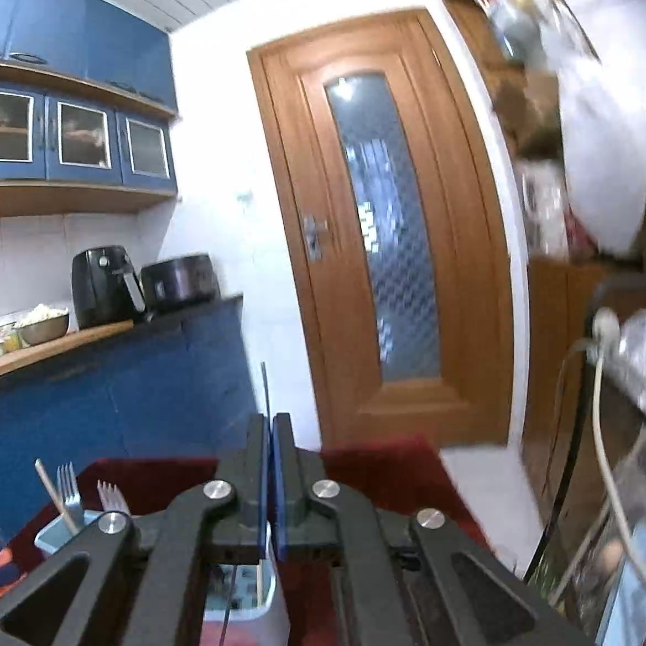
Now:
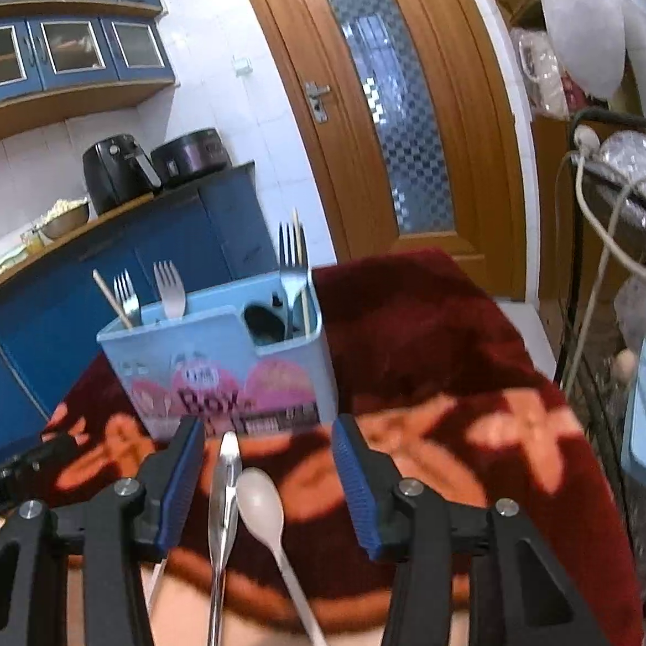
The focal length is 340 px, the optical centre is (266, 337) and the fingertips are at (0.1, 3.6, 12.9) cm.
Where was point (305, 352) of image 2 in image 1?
[254, 622]
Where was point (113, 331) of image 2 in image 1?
[51, 536]
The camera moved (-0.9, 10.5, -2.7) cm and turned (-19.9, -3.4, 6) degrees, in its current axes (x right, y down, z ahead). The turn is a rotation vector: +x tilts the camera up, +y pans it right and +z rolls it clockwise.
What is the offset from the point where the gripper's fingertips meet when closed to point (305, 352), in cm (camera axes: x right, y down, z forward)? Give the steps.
Same point in image 1: (254, 622)
Lens distortion: too large to triangulate
Estimated depth ≈ 23.9 cm
Right of the camera = (x − centre x) × depth / focal length = (305 − 266) × 23.9 / 340 = 2.7 cm
Down from the camera = (y − centre y) × depth / focal length = (352 − 337) × 23.9 / 340 = 1.1 cm
From the fingertips = (right, down, depth) − fingertips = (2.7, 1.1, 23.9) − (0.1, 3.6, 12.9) = (2.6, -2.5, 11.0) cm
Between the fingers? no
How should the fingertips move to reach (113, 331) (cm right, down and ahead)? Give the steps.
Same point in image 1: (51, 536)
Lens distortion: too large to triangulate
Estimated depth ≈ 30.1 cm
Right of the camera ≈ -14.6 cm
Down from the camera ≈ -0.6 cm
From the fingertips = (right, down, depth) − fingertips = (-14.6, -0.6, 30.1) − (0.1, 3.6, 12.9) = (-14.7, -4.2, 17.2) cm
Between the fingers? no
